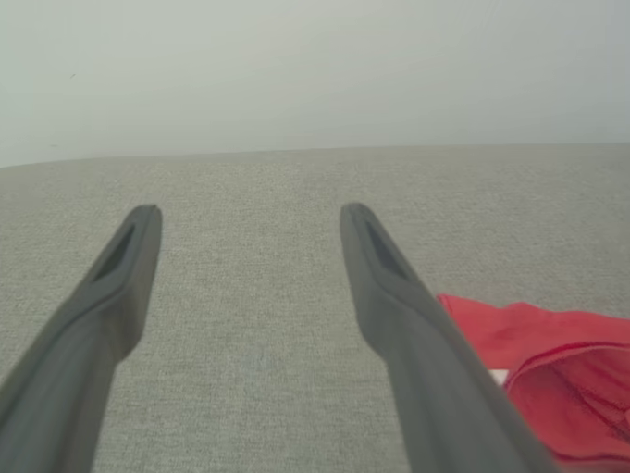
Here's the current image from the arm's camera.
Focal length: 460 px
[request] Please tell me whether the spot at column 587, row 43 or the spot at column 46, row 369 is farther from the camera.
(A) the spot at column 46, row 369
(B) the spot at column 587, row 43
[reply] (B)
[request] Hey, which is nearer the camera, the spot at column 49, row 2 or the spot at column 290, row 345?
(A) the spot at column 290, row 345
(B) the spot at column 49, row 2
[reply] (A)
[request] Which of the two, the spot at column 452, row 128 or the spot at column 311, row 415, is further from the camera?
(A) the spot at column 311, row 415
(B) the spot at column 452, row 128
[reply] (B)
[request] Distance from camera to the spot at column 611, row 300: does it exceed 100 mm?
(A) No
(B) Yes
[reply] (B)
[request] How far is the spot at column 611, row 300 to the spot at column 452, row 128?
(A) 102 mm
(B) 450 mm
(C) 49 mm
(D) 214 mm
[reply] (B)
